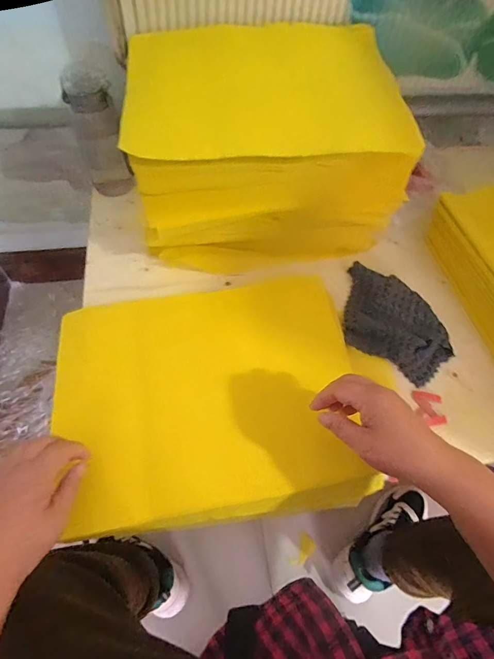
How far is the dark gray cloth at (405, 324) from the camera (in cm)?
54.5
